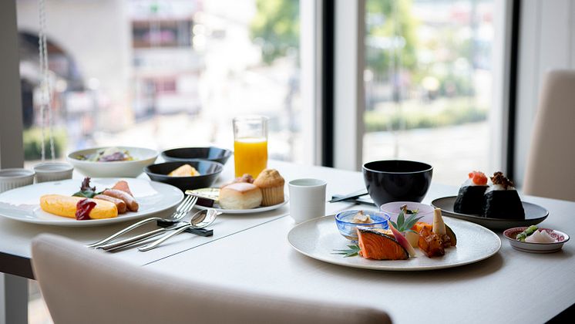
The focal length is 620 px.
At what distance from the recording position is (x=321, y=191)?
121 centimetres

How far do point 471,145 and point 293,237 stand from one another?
293cm

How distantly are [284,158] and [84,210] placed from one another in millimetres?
1896

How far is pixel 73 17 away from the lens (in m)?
3.35

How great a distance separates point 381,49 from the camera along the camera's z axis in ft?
9.80

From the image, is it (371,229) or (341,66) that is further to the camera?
(341,66)

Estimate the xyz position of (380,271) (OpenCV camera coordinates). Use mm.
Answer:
(143, 169, 948)

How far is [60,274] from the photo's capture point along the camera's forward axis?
60 centimetres

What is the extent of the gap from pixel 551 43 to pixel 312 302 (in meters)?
2.92

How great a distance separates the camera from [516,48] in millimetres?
3199

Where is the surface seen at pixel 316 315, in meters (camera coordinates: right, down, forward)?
(0.02, 0.12, 0.49)

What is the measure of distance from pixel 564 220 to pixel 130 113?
2654 millimetres

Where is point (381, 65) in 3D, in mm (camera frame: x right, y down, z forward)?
(457, -472, 3016)

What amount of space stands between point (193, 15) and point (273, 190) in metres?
2.40

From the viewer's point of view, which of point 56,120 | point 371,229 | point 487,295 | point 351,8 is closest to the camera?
point 487,295

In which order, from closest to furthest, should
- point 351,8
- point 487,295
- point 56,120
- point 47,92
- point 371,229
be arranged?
point 487,295 < point 371,229 < point 47,92 < point 351,8 < point 56,120

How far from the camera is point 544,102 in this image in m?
1.90

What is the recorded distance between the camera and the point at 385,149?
10.4 feet

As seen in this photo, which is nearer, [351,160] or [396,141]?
[351,160]

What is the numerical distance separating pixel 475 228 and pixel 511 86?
92.2 inches

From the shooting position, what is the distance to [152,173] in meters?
1.44

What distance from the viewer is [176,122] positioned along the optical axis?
342 centimetres

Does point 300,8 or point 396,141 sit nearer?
point 300,8
